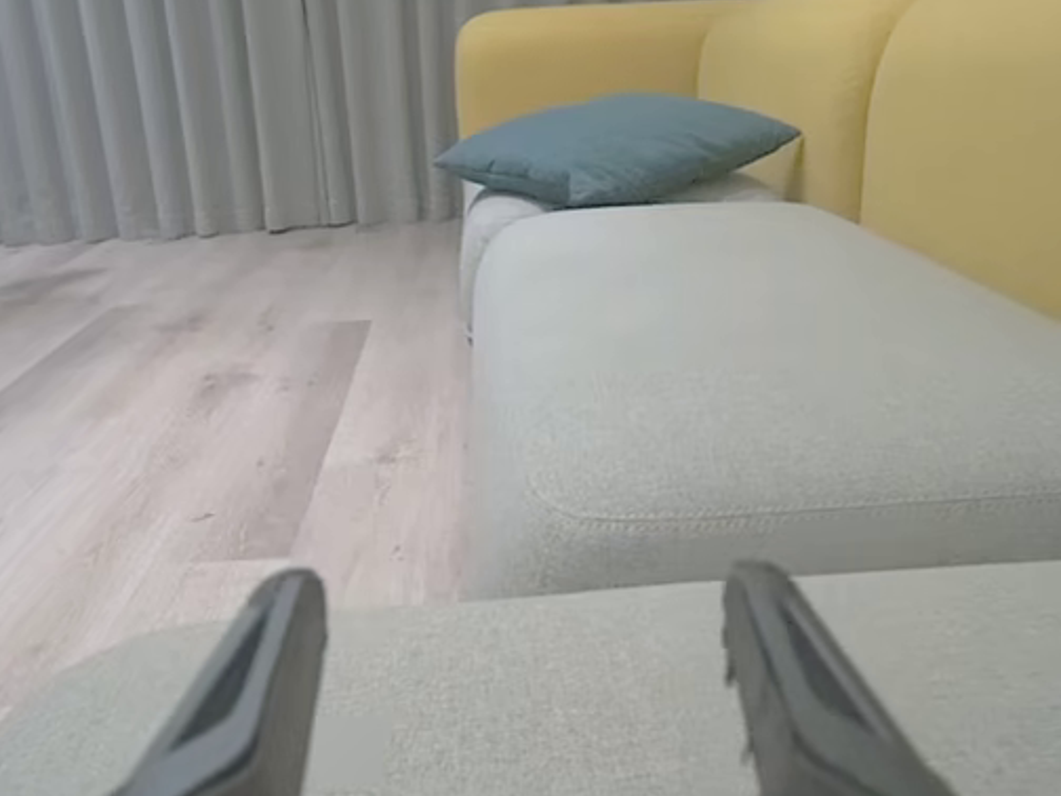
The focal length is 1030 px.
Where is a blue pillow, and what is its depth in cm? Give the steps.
Position in the image: (615, 150)
Opposite edges: (460, 176), (783, 122)
Span in pixels = √((783 − 460)² + (176 − 122)²) = 327 px
True span ≈ 57.6 cm
Depth = focal length × true span ÷ span in pixels = 1030 × 57.6 ÷ 327 = 181.4 cm
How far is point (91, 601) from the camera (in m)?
1.27
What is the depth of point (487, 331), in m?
1.15
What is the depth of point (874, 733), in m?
0.08
